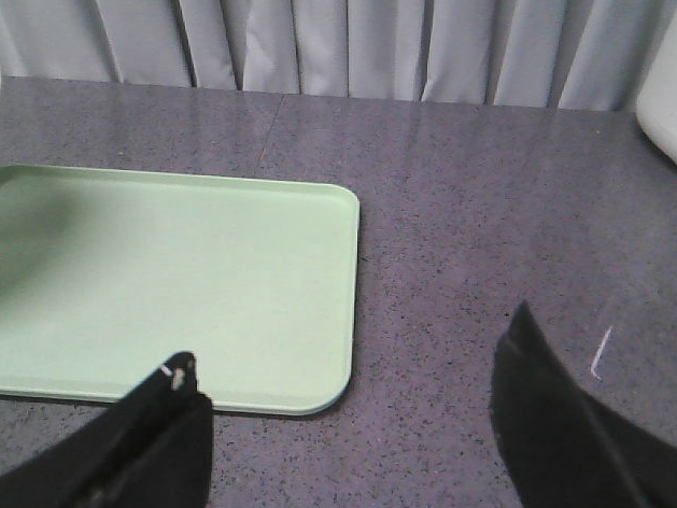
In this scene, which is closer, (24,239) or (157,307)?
(157,307)

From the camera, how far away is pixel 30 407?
33.5 cm

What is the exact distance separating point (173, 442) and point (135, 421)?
0.044 ft

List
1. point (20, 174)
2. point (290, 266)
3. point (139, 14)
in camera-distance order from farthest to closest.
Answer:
point (139, 14)
point (20, 174)
point (290, 266)

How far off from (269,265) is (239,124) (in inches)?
10.59

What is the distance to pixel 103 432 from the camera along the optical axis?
82 mm

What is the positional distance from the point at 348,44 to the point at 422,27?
0.096 metres

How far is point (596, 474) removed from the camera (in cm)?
7.3

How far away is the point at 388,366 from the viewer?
1.207 ft

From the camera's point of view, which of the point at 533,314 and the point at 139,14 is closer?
the point at 533,314

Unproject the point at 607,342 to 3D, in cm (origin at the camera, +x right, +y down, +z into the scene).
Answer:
(19.6, 6.4, 39.2)

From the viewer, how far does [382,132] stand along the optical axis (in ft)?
2.095

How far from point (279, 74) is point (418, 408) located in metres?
0.524

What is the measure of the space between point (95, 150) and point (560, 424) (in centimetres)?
59.6

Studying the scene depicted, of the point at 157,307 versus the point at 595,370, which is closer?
the point at 595,370

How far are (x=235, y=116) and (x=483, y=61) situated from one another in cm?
32.2

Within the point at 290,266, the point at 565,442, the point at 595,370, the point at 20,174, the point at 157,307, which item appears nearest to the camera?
the point at 565,442

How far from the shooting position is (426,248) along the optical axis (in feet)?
1.540

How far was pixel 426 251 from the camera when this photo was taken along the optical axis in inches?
18.37

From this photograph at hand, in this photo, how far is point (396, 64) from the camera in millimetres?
687

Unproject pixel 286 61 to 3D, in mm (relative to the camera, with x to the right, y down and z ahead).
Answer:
(-69, -258, 708)

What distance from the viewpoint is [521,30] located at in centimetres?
64.2

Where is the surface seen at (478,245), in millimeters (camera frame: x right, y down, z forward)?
(125, -7, 474)
